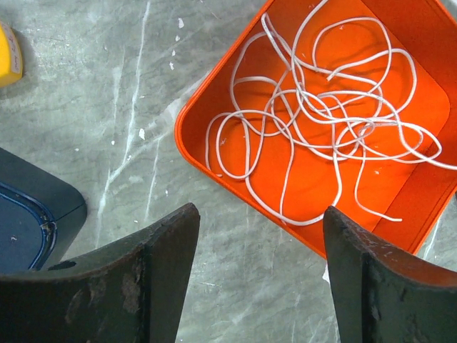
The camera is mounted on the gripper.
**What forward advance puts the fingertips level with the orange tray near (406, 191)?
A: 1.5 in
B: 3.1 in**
B: 3.1 in

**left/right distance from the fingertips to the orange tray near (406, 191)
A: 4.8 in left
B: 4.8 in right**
B: 4.8 in right

